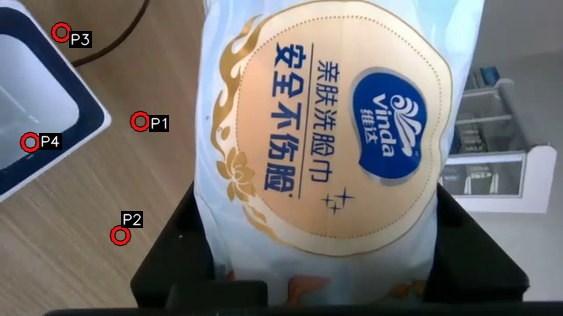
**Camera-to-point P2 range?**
Depth: 29.7 cm.

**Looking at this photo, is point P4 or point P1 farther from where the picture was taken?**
Point P1 is further away.

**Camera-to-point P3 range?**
25.0 cm.

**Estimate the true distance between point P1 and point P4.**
It comes to 10.8 cm.

